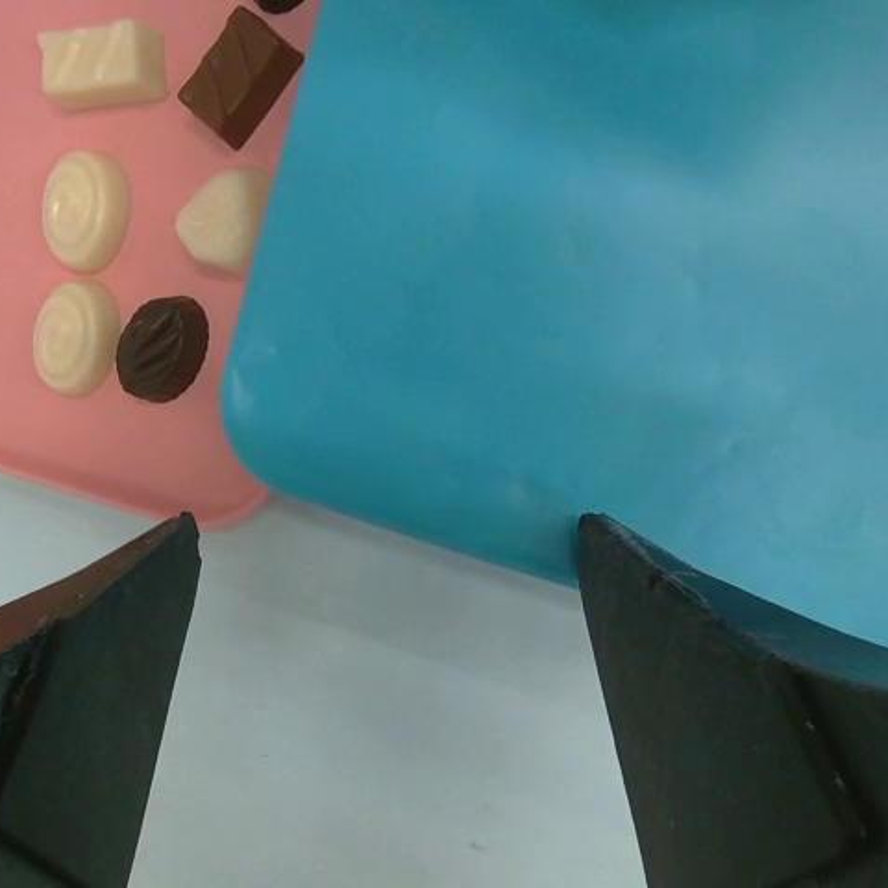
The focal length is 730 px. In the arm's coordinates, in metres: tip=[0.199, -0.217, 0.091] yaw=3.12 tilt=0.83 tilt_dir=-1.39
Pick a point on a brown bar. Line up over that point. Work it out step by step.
Brown bar: pixel (248, 65)
Spot straight below the gripper: (398, 524)
Gap right in the picture ≈ -0.055 m
Gap up in the picture ≈ 0.127 m
Picture right, in the arm's axes = (cos(yaw), sin(yaw)) = (cos(3.12), sin(3.12)) = (-1.000, 0.022)
Picture up, in the arm's axes = (-sin(yaw), cos(yaw)) = (-0.022, -1.000)
Move = gap right × picture right + gap up × picture up = -0.055 × (-1.000, 0.022) + 0.127 × (-0.022, -1.000) = (0.052, -0.128) m
Goal = tip + move = (0.199, -0.217) + (0.052, -0.128) = (0.251, -0.345) m
Distance to move = √(0.052² + (-0.128)²) = 0.138 m
Already lined up (within 0.02 m)? 0.138 ≥ 0.02, so no
